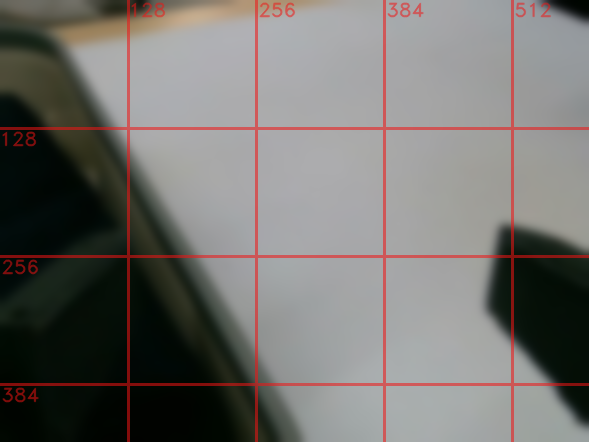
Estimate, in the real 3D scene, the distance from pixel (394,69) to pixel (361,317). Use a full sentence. Between pixel (394,69) and pixel (361,317), the distance is 27.9cm.
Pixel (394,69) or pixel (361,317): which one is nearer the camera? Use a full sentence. Measured from the camera, the closer of pixel (394,69) and pixel (361,317) is pixel (361,317).
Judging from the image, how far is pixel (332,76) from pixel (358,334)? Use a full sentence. The 3D distance between pixel (332,76) and pixel (358,334) comes to 25.6cm.
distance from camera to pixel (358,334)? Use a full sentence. From where the picture was taken, pixel (358,334) is about 19.9cm away.
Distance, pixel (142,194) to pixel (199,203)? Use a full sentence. The distance from pixel (142,194) to pixel (199,203) is 12.0cm.
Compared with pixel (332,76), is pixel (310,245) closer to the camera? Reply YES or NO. YES.
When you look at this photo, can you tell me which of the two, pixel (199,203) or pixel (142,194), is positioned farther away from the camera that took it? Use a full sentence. Of pixel (199,203) and pixel (142,194), the one with the larger depth is pixel (199,203).
